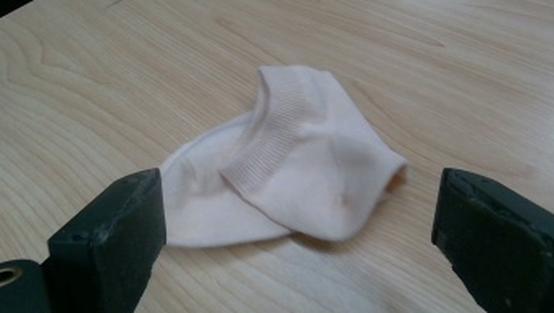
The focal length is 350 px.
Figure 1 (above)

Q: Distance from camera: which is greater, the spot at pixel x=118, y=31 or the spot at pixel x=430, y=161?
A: spot at pixel x=118, y=31
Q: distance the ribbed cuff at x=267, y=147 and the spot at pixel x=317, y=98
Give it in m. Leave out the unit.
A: 0.034
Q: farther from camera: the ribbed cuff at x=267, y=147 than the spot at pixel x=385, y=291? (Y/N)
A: Y
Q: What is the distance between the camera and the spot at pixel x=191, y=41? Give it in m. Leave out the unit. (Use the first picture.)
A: 0.244
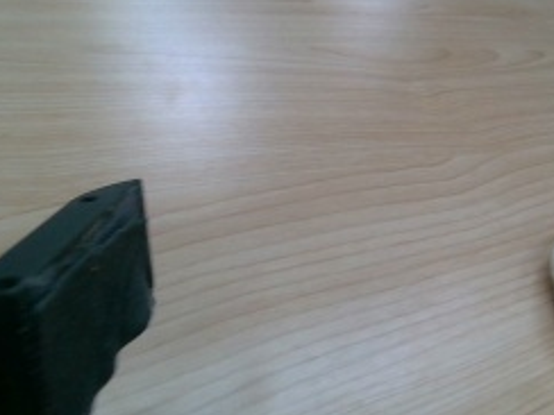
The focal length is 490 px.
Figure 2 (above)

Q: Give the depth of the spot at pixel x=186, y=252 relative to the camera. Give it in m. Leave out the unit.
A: 0.164
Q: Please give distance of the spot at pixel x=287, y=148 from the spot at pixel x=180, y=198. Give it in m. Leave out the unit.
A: 0.054
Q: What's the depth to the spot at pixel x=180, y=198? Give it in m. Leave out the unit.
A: 0.179
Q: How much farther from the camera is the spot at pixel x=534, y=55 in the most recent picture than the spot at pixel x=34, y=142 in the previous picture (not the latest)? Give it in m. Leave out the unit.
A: 0.133
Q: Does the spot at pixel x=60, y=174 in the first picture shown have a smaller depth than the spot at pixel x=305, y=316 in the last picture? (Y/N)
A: N
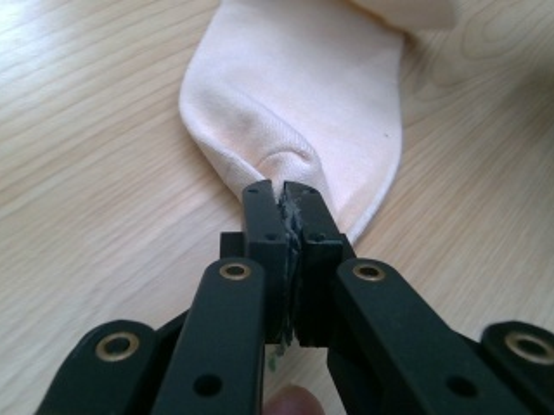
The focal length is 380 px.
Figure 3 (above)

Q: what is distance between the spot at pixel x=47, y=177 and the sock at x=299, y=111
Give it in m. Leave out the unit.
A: 0.086
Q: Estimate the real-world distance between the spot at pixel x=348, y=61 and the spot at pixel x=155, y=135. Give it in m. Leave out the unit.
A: 0.086
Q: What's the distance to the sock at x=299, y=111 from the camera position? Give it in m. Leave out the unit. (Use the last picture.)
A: 0.138
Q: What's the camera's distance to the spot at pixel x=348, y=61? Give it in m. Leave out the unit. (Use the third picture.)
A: 0.156
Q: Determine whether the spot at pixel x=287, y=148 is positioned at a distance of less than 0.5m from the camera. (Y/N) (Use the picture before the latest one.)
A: Y
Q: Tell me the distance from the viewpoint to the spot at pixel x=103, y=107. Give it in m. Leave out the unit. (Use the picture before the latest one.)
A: 0.204
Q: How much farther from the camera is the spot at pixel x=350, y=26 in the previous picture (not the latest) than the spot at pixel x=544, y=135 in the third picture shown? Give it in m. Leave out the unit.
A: 0.136
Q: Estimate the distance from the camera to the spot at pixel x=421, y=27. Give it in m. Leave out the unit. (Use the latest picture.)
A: 0.169
